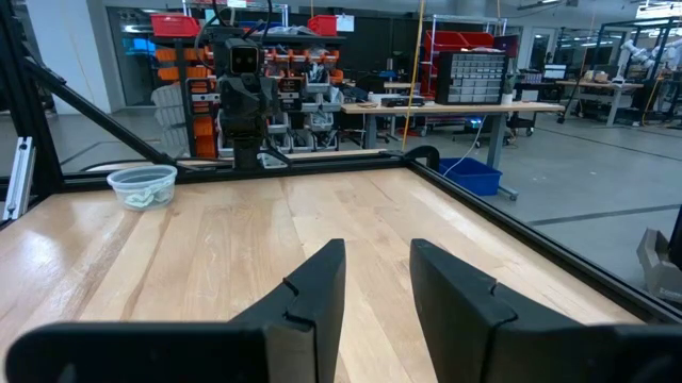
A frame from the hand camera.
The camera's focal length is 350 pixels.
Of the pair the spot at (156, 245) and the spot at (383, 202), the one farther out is the spot at (383, 202).
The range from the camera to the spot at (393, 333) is 32.3 centimetres.
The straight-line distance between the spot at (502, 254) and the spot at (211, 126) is 243.7 centimetres.
